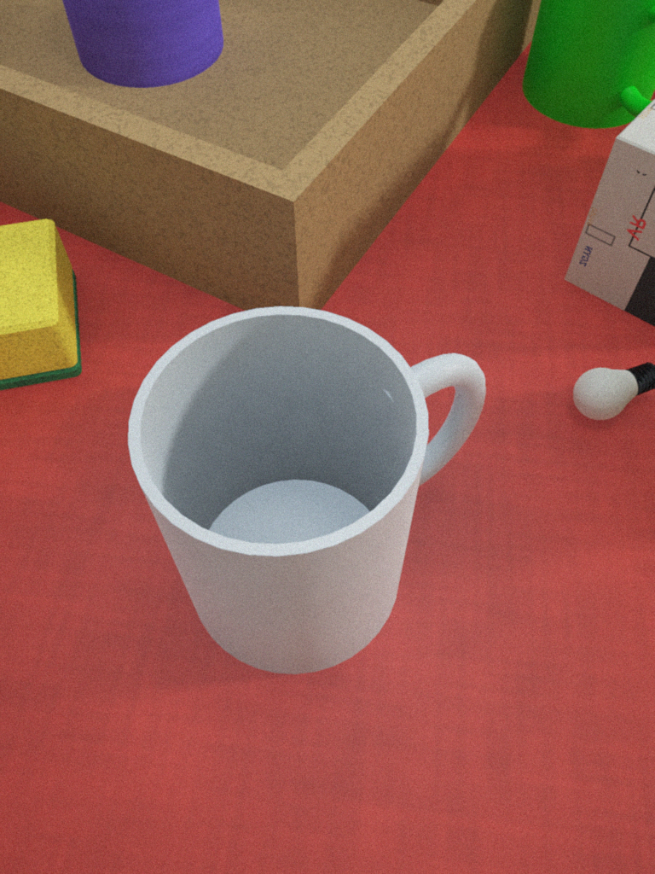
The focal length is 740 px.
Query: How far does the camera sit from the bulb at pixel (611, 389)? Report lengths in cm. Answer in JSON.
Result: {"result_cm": 29.3}
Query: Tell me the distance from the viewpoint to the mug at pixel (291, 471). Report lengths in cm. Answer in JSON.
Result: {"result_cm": 28.5}
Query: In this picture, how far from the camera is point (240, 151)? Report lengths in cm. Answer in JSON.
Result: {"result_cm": 40.4}
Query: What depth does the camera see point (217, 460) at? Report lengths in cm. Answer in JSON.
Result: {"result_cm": 25.6}
